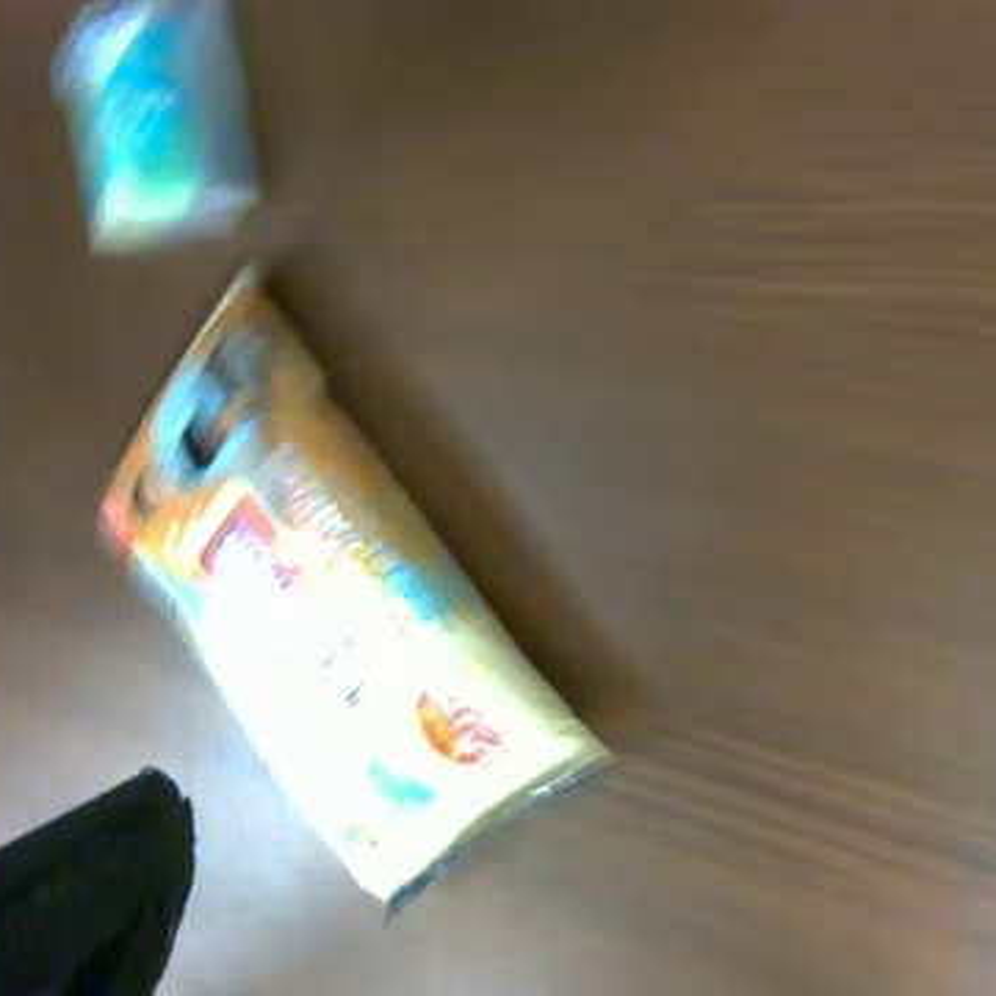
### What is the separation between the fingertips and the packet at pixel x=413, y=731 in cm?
24.1 centimeters.

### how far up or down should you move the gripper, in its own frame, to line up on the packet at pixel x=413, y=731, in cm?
Down by 13.8 centimeters.

